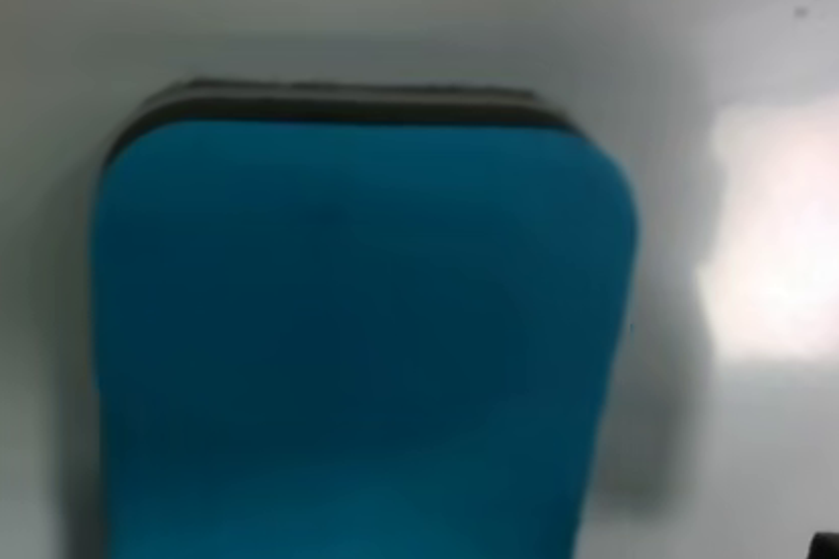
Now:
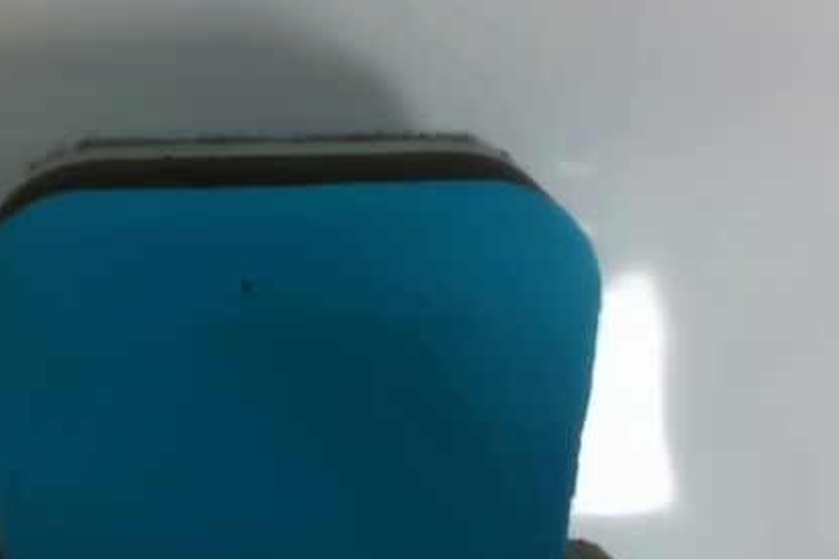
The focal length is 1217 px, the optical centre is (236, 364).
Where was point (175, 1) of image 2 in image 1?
out of view
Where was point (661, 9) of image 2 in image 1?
out of view
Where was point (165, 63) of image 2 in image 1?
out of view
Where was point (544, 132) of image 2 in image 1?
out of view
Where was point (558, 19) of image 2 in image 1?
out of view
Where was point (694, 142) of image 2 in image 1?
out of view
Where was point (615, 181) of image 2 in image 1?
out of view
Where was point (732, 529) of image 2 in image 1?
out of view
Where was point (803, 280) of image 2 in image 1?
out of view
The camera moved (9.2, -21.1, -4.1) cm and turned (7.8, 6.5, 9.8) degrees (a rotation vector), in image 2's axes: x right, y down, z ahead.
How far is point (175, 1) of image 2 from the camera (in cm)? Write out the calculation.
Same point in image 1: out of view, so can't triangulate
Depth by eye ≈ 13.6 cm
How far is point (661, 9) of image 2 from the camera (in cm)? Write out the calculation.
Same point in image 1: out of view, so can't triangulate
Depth by eye ≈ 14.0 cm
